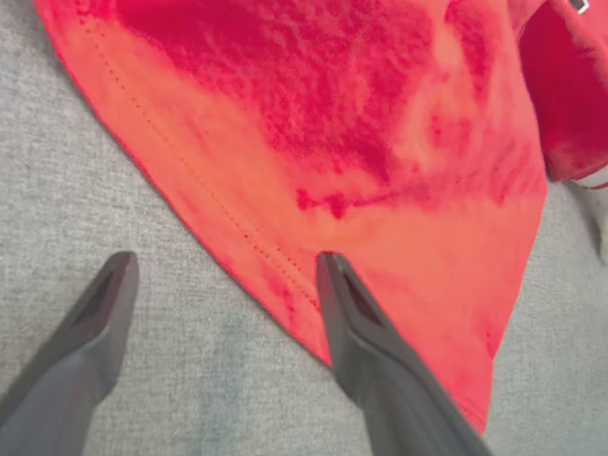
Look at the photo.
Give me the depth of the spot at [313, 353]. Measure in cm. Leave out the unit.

14.5

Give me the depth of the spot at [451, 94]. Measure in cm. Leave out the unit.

15.6

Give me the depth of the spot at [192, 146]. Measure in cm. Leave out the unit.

12.8

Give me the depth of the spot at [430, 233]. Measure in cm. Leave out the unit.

18.9

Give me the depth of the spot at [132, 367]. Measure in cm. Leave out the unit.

10.7

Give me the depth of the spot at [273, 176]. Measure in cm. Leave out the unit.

14.5

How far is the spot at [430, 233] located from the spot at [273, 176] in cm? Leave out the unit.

7.6

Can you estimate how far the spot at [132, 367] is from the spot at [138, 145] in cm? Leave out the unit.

6.0

